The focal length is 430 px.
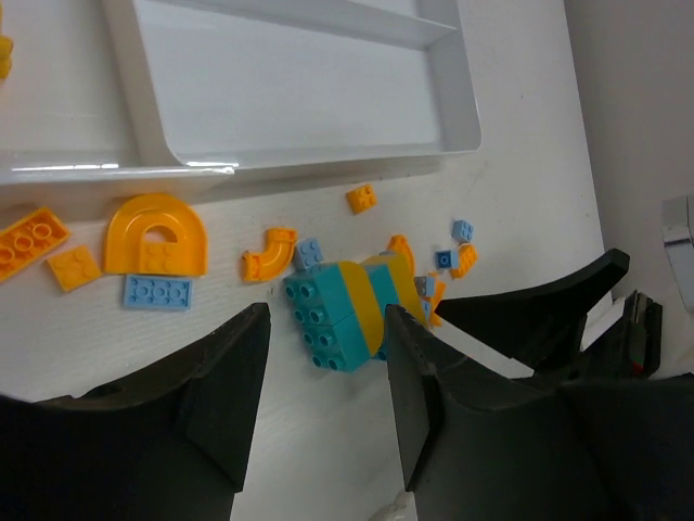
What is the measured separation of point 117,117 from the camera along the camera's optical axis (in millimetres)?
203

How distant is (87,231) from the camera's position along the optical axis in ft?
0.635

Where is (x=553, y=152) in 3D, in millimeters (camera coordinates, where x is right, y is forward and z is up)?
(258, 533, 144)

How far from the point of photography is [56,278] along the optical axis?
0.607 feet

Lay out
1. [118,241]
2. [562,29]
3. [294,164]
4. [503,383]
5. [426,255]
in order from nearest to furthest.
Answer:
[503,383] < [118,241] < [294,164] < [426,255] < [562,29]

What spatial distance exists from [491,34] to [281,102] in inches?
12.01

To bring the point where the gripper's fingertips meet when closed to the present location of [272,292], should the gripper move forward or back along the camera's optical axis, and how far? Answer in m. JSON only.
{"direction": "forward", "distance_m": 0.106}

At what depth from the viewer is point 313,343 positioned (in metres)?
0.261

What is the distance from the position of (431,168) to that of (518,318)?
152 mm

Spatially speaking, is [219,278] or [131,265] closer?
[131,265]

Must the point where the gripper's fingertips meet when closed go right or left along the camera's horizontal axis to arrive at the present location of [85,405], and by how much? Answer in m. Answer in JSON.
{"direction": "left", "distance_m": 0.032}

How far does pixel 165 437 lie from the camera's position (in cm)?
6.5

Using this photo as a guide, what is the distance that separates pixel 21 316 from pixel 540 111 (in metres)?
0.544

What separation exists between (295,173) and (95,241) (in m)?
0.115

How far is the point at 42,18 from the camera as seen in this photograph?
0.613 feet

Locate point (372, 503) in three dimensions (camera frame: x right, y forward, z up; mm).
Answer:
(16, 296, -166)

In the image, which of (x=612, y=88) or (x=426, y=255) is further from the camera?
(x=612, y=88)

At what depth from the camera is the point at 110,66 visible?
0.663 ft

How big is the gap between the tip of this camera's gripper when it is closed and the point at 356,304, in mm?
109

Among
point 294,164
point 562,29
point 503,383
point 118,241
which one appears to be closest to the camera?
point 503,383

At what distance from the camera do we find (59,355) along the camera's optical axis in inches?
7.25

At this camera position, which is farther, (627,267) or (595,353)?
(627,267)

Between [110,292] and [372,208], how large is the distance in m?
0.183

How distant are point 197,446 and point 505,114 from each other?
1.541 feet

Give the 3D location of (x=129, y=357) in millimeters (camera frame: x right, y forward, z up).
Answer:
(-106, 202, -44)

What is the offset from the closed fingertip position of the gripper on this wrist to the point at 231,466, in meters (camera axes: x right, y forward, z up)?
(-0.023, -0.048, -0.032)

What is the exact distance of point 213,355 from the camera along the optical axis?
3.77 inches
